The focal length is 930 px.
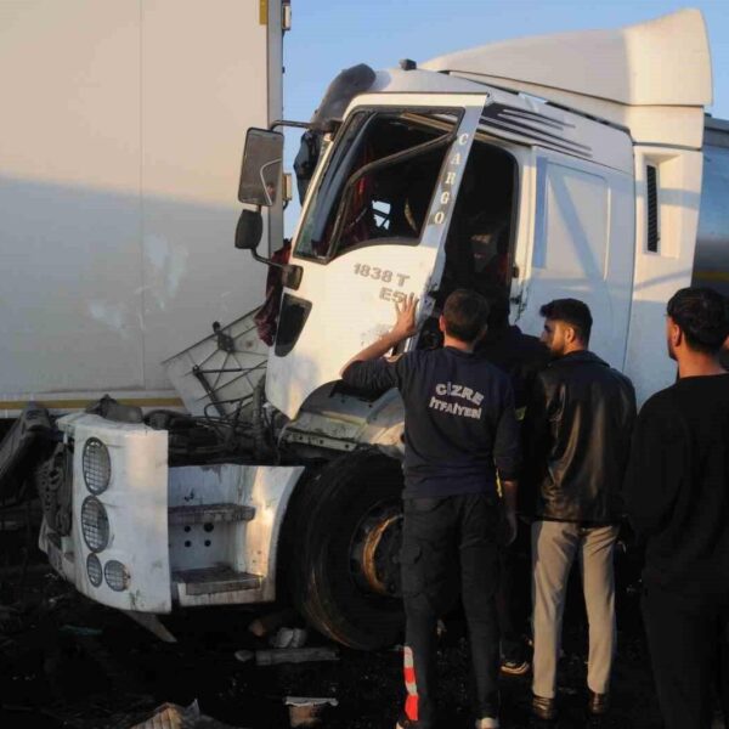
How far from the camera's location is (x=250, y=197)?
4723 millimetres

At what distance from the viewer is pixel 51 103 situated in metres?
5.65

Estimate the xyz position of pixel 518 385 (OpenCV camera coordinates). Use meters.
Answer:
(0.74, 0.10, 4.48)

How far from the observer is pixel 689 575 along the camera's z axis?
2.66 metres

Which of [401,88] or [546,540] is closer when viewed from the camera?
[546,540]

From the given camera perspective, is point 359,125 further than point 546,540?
Yes

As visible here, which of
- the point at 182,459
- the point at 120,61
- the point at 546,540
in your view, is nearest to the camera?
the point at 546,540

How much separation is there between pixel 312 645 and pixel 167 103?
3.37 metres

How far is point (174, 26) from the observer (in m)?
5.79

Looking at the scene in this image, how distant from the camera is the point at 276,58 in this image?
5941 millimetres

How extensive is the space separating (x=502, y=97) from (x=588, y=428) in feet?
6.30

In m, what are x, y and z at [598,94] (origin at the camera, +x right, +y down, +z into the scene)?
(1.34, -1.55, 5.34)

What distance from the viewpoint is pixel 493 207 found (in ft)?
17.0

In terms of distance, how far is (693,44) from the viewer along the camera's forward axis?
5.38 meters

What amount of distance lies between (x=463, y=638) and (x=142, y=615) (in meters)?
1.72

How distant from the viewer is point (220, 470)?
4.45 metres

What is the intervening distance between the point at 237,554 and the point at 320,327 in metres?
1.18

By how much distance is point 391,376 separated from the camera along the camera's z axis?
373 centimetres

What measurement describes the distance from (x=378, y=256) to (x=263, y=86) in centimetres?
196

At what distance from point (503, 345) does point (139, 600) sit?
2.07m

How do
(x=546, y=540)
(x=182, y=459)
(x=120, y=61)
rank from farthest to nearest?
(x=120, y=61), (x=182, y=459), (x=546, y=540)

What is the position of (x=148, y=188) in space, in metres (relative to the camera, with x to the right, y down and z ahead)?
(-1.35, -1.10, 5.82)
